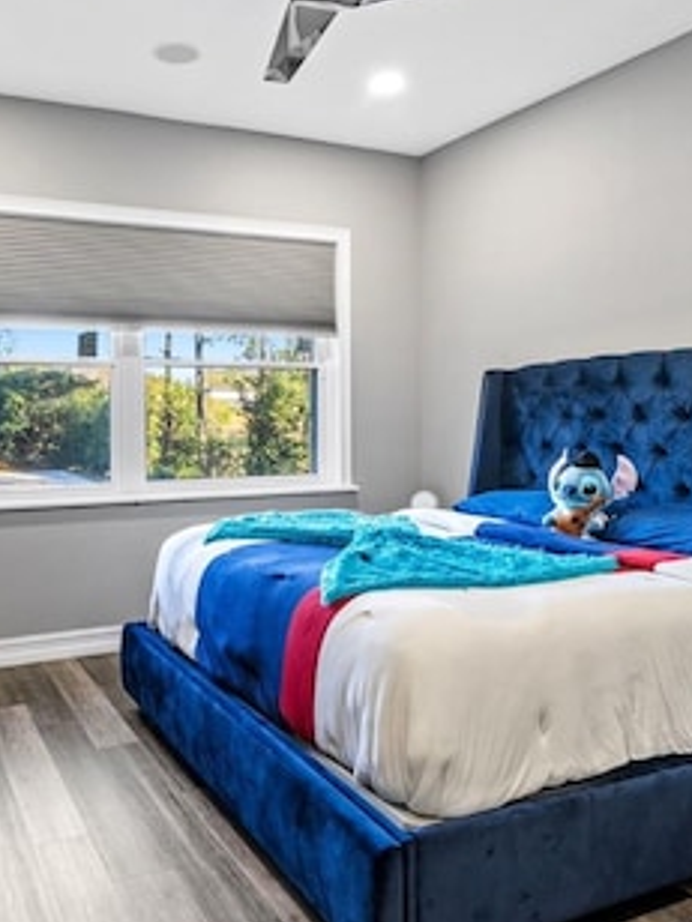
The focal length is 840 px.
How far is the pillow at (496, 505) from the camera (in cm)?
347.9
